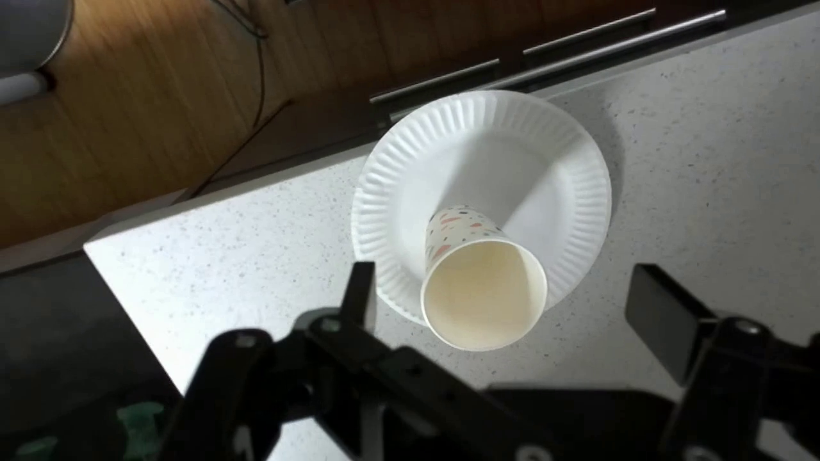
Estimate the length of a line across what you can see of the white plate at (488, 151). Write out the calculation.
True size ≈ 23.0 cm
Edges: (351, 220), (610, 187)
Apparent size = √((610 − 351)² + (220 − 187)²) = 261 px
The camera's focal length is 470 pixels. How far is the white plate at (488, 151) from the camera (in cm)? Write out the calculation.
Depth = focal length × true size / apparent size = 470 × 23.0 / 261 = 41.4 cm
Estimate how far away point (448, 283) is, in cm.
35.6
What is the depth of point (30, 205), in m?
1.328
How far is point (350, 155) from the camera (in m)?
0.401
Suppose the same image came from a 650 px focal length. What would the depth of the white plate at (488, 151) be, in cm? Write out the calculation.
Depth = focal length × true size / apparent size = 650 × 23.0 / 261 = 57.3 cm
